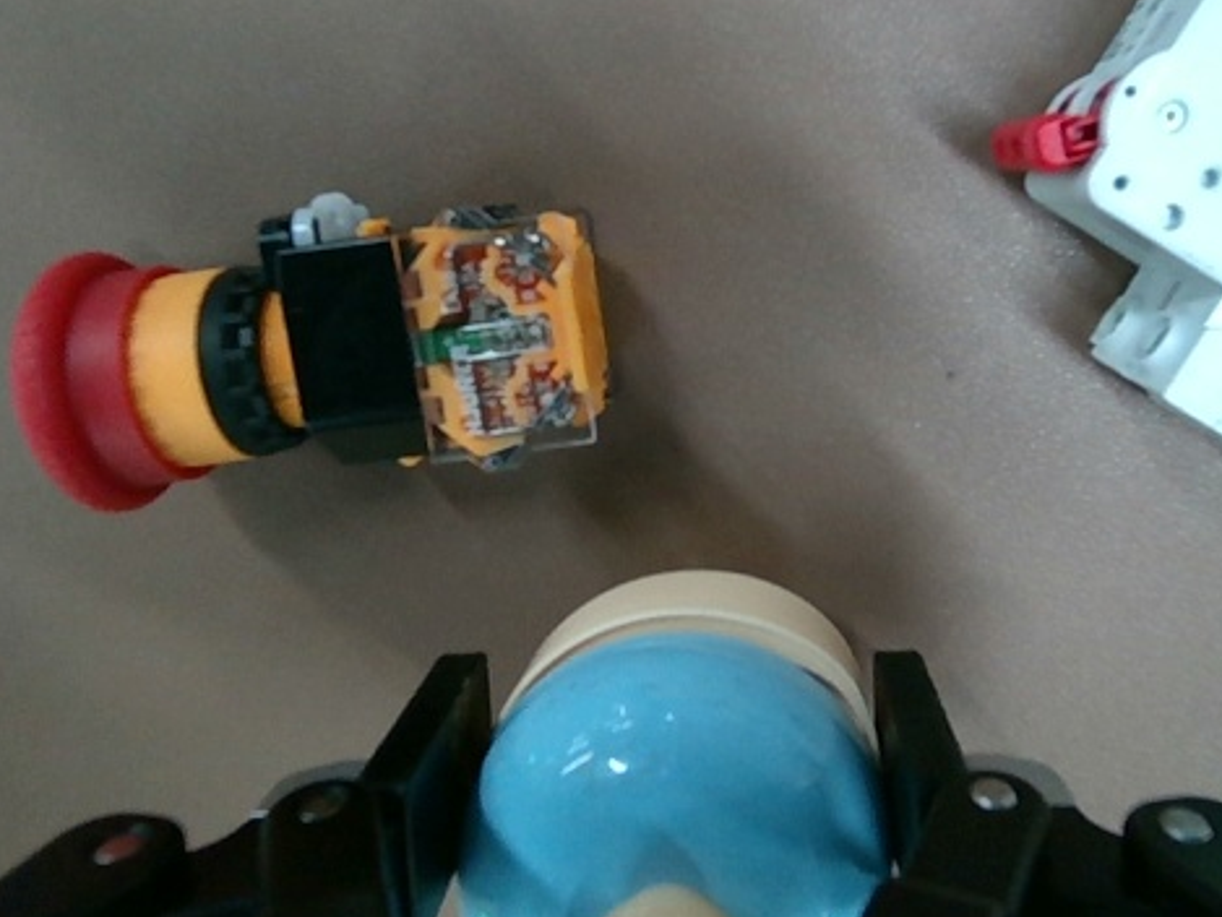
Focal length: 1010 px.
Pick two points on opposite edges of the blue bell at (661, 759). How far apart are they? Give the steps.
Real size: about 4.9 cm
Endpoints: (488, 759), (876, 759)
Size in pixels = 876 - 488 = 388 px
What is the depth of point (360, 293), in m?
0.134
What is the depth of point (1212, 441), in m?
0.162
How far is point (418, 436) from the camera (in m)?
0.140
